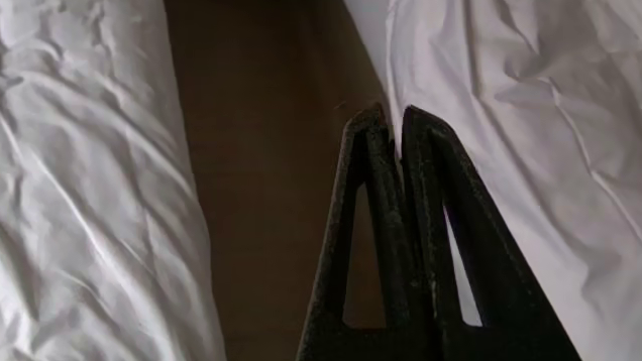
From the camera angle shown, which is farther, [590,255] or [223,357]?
[590,255]

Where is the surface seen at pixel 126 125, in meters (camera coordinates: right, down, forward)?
(-0.243, -0.070, 0.823)

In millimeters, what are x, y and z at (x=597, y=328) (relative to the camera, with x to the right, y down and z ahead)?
(402, 215, 941)

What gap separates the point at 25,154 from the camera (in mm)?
748

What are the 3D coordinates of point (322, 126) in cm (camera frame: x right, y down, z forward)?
(0.5, -15.4, 183.4)

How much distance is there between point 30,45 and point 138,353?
42.8cm

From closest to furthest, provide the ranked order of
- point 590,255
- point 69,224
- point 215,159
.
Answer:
point 69,224 < point 590,255 < point 215,159

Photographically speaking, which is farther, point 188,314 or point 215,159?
point 215,159

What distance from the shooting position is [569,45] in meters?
1.239

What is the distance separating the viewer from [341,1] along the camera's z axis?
5.725 ft

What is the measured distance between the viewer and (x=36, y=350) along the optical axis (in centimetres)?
63.7

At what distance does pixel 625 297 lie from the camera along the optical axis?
95.6cm

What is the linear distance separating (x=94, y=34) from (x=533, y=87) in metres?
0.723

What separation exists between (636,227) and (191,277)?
2.305 feet

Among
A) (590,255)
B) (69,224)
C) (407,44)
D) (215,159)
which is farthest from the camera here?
(215,159)

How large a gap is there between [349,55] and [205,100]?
0.404 meters

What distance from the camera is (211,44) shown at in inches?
73.48

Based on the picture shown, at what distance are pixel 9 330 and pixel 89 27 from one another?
0.437m

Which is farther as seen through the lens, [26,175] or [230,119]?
[230,119]

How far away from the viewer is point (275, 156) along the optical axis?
171.4 cm

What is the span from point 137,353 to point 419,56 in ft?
2.572

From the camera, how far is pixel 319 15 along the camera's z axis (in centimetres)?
190.8

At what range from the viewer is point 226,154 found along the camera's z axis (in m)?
1.666
